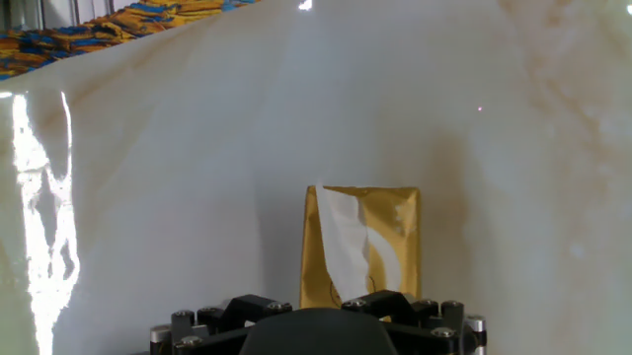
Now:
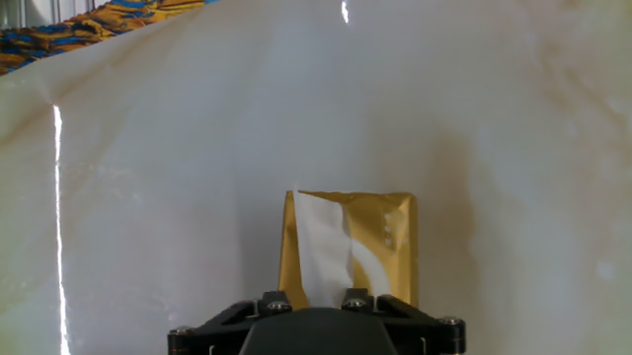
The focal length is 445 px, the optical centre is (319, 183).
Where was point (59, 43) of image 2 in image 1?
[80, 44]
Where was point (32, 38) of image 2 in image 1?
[53, 40]
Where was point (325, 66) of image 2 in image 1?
[335, 72]
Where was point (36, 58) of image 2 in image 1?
[57, 58]
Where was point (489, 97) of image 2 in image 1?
[482, 102]
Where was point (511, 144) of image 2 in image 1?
[501, 144]
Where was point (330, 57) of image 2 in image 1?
[340, 64]
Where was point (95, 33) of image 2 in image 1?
[115, 35]
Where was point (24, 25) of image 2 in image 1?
[41, 24]
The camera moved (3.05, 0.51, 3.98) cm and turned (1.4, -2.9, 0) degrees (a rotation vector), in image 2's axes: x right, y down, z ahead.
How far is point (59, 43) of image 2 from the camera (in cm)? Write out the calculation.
In image 1: (80, 44)
Lens distortion: small
Without the rotation = (80, 44) rotated by (-1.4, 2.9, 0) degrees = (110, 59)
Disparity in x = 110 - 59 = 51 px
Pixels from centre = 110 - 319 = -209 px
Depth = (focal length * move right - pixels from centre * move ahead) / disparity = (445 * 3.05 - (-209) * 3.98) / 51 = (1357.25 - (-831.82)) / 51 = 2189.07 / 51 = 42.9 cm
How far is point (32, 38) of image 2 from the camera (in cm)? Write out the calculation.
In image 1: (53, 40)
Lens distortion: small
Without the rotation = (53, 40) rotated by (-1.4, 2.9, 0) degrees = (85, 56)
Disparity in x = 85 - 32 = 53 px
Pixels from centre = 85 - 319 = -234 px
Depth = (focal length * move right - pixels from centre * move ahead) / disparity = (445 * 3.05 - (-234) * 3.98) / 53 = (1357.25 - (-931.32)) / 53 = 2288.57 / 53 = 43.2 cm
